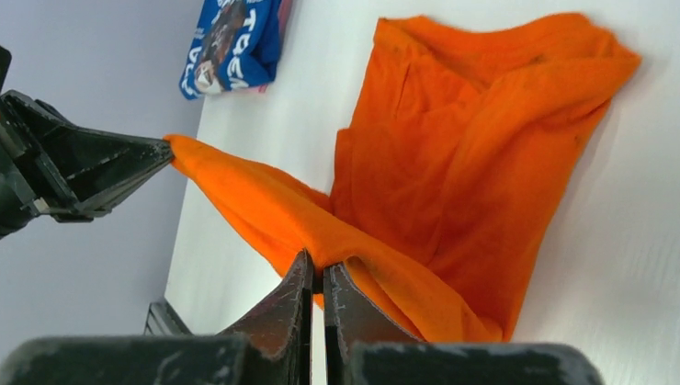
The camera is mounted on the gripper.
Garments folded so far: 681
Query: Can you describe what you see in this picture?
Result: Two black grippers are holding a piece of orange fabric over a white surface, with a folded blue printed cloth lying near the top.
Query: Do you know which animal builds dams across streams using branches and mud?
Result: Beavers build dams out of branches and mud.
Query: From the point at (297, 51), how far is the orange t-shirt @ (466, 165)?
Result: roughly 0.324 meters
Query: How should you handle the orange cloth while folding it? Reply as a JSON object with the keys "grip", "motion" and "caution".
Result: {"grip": "pinch the fabric firmly at an edge or corner", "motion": "lift and fold it over slowly, then lay it flat", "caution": "avoid pulling hard enough to stretch the fabric"}
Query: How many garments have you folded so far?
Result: I have folded 681 garments so far.
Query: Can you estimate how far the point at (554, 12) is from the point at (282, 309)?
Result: roughly 0.258 meters
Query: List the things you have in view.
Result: Orange cloth, folded blue printed cloth, black grippers, white table
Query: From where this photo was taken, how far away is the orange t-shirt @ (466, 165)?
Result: roughly 0.249 meters
